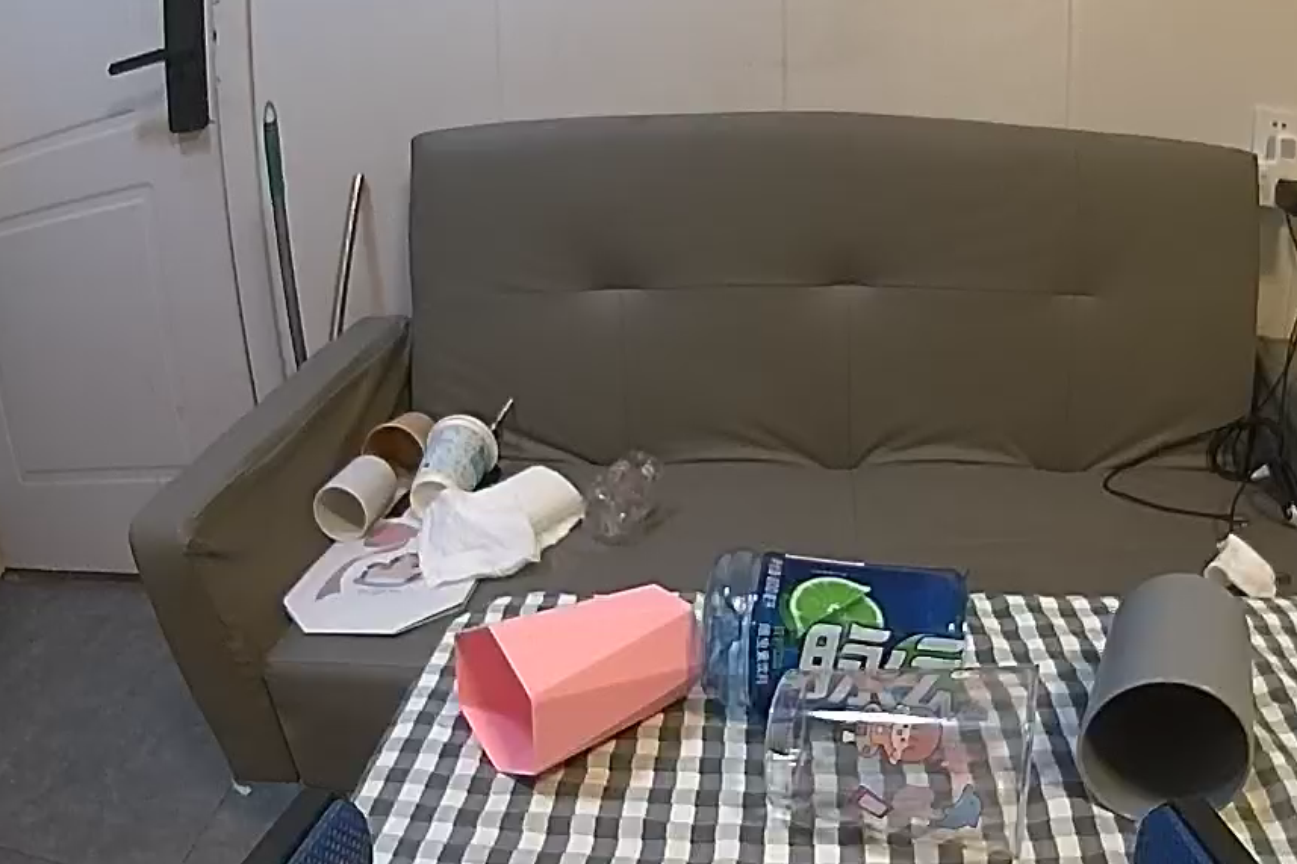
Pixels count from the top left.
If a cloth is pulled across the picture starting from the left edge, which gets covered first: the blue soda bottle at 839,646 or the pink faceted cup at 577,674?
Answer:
the pink faceted cup
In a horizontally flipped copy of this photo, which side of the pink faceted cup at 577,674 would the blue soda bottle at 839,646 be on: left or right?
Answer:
left
